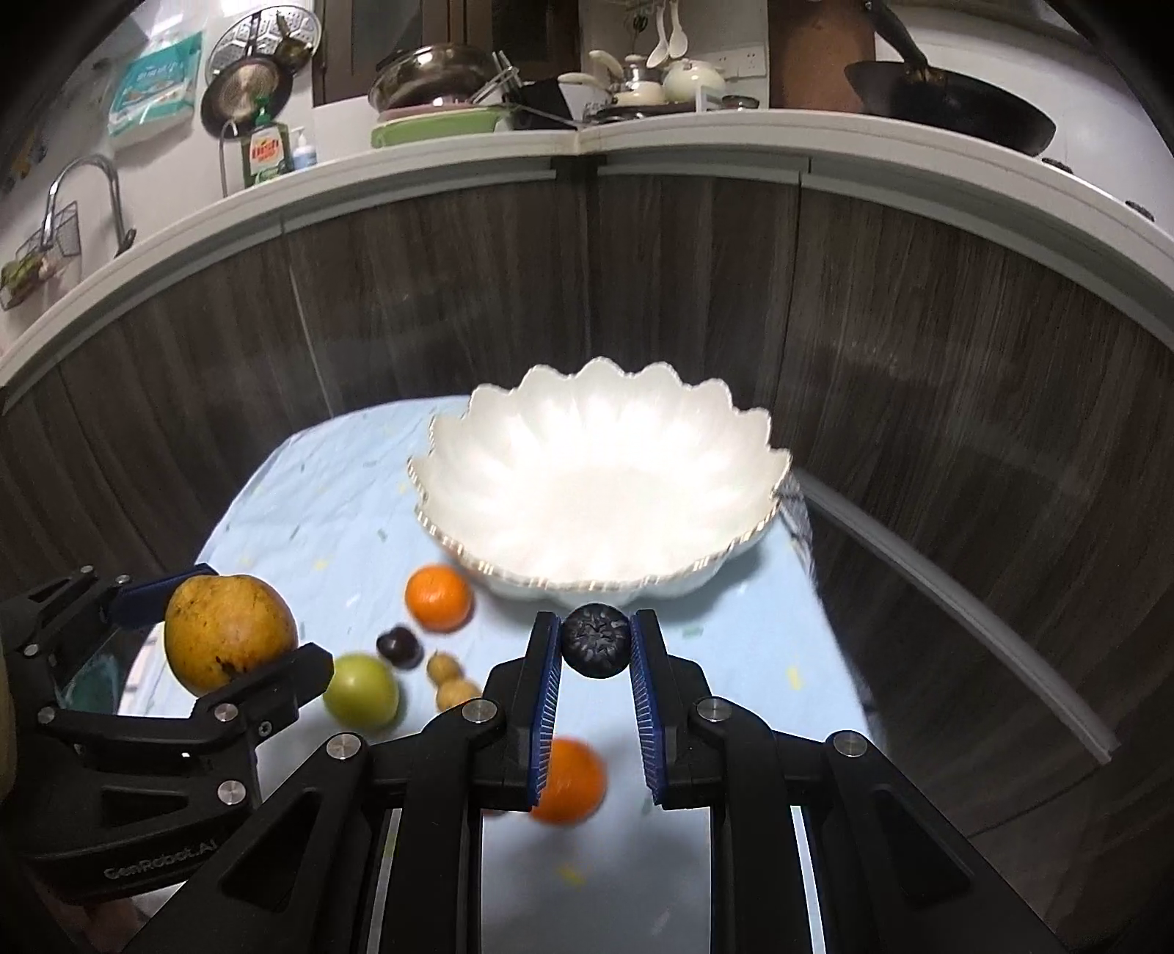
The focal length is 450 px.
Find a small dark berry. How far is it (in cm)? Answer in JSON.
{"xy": [596, 641], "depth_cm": 10.9}
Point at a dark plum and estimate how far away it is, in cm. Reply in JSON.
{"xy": [398, 646], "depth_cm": 25.5}
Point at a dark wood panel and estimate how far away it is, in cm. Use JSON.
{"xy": [918, 331], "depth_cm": 29.1}
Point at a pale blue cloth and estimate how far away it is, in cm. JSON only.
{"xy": [331, 500], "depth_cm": 39.4}
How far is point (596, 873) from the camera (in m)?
0.166
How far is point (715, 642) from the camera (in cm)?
27.0
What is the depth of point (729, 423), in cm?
37.9
